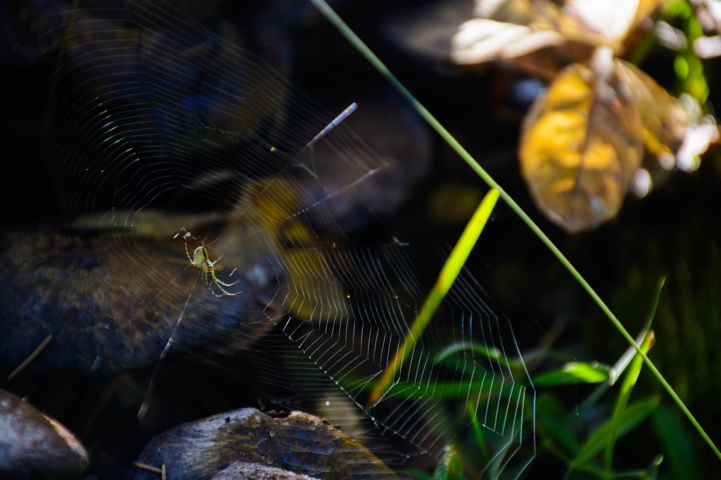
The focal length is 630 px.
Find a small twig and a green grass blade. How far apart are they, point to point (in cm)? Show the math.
Small twig: pixel (31, 356), depth: about 19.2 cm
Green grass blade: pixel (438, 291), depth: about 19.0 cm
Offset in the image plane: about 12.5 cm
Depth offset = 19.2 - 19.0 = 0.2 cm
Total distance = sqrt(offset in the image plane^2 + depth offset^2) = sqrt(12.5^2 + 0.2^2) = 12.5 cm
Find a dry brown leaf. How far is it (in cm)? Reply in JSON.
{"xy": [580, 149], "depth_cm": 22.7}
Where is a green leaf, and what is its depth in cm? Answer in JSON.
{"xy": [607, 431], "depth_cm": 19.5}
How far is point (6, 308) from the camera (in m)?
0.196
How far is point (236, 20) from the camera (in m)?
0.266
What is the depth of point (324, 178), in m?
0.255
